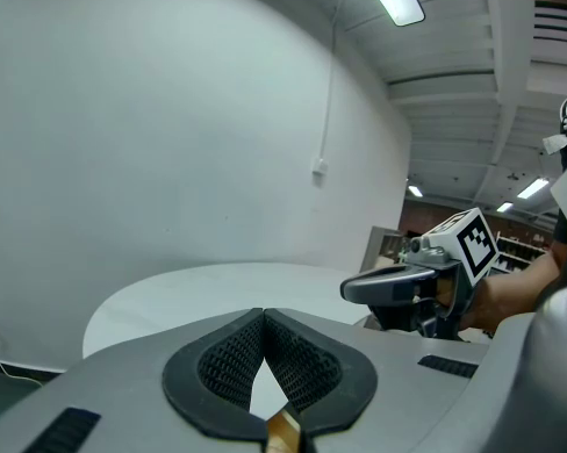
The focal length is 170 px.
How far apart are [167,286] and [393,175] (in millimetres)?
2324

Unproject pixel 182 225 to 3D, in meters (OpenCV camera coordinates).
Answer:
(-0.409, -0.001, 0.646)

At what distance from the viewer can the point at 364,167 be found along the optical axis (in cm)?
141.4

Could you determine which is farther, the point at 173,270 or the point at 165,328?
the point at 173,270

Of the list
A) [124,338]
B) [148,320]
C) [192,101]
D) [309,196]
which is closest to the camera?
[124,338]

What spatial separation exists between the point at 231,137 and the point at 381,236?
5.431 feet

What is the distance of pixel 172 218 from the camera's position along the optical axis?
2.013 ft

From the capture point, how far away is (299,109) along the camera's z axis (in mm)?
874

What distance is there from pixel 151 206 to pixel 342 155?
3.919ft

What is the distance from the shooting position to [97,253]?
442mm

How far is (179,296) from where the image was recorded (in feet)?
1.53

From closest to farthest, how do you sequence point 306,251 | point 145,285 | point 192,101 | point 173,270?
point 145,285
point 192,101
point 173,270
point 306,251

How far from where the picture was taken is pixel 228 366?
0.224ft

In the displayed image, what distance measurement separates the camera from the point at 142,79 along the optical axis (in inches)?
15.88

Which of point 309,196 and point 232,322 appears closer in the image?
point 232,322

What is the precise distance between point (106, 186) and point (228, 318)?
707 millimetres

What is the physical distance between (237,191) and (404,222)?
6.82 metres

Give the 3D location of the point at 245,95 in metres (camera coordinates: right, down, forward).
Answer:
(-0.156, -0.597, 0.675)

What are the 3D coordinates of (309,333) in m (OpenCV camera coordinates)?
(0.014, 0.051, 0.078)

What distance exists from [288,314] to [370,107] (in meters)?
1.83

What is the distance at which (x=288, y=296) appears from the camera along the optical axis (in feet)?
2.14

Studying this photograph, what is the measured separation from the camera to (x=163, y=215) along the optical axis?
58.7 centimetres

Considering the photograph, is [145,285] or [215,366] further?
[145,285]
